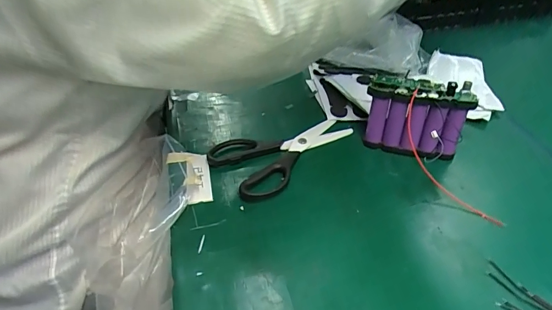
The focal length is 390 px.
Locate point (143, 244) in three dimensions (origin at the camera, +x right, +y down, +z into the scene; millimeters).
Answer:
(-123, 83, 362)

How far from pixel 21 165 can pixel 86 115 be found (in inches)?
3.86

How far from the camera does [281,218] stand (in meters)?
0.40

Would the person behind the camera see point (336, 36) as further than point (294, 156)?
No

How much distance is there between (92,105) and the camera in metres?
0.47

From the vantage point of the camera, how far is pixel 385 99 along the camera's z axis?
0.45m

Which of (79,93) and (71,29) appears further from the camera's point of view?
(79,93)

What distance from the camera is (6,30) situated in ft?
1.30

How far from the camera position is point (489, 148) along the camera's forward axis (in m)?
0.48

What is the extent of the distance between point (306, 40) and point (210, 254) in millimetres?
216

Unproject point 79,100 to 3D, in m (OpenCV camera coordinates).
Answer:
(-0.229, -0.064, 0.456)

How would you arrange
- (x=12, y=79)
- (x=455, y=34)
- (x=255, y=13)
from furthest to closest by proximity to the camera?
(x=455, y=34), (x=12, y=79), (x=255, y=13)

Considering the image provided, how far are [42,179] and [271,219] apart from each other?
0.30 meters

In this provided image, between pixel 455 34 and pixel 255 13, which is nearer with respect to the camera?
pixel 255 13

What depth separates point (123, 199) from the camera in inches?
22.98

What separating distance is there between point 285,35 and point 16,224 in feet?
1.38

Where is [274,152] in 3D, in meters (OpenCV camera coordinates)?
(-0.002, -0.003, 0.480)

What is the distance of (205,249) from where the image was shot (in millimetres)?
366

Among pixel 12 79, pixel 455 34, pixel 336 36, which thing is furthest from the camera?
pixel 455 34

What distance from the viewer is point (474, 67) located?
60.5 centimetres

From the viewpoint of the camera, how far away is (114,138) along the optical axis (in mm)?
515

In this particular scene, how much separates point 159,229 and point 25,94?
8.67 inches

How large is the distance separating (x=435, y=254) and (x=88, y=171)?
1.393ft
